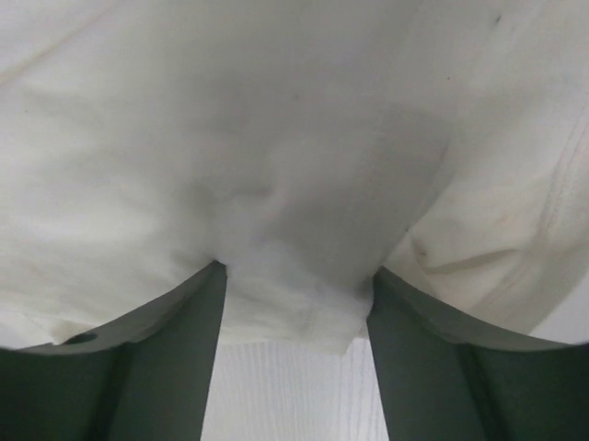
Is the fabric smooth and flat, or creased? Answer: Creased and loosely folded
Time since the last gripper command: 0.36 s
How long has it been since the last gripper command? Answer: It has been 0.36 s since the last gripper command.
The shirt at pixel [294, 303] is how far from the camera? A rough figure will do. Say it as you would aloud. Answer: Fifteen centimetres
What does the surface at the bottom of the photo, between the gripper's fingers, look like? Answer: A plain, pale, whitish surface
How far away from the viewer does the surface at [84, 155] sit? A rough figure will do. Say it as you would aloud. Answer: Thirteen centimetres
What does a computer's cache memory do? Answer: It keeps often-used data close at hand so the processor can get to it faster.
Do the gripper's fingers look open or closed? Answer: Open, with a gap between them
